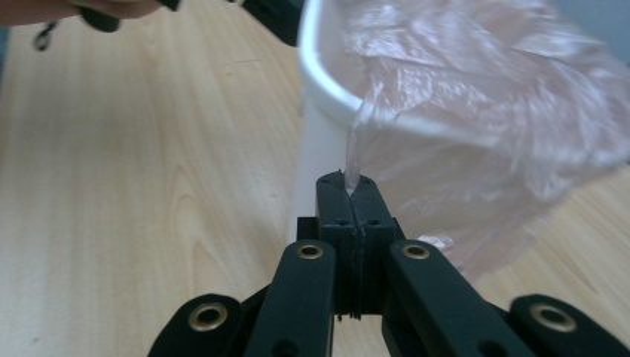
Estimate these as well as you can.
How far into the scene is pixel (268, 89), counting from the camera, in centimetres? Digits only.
34.1

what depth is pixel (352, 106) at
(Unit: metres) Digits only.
0.096

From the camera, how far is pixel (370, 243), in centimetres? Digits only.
7.8

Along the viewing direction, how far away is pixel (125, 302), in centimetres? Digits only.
19.7

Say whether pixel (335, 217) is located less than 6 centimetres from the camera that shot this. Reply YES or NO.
NO.

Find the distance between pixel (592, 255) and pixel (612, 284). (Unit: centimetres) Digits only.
2.6

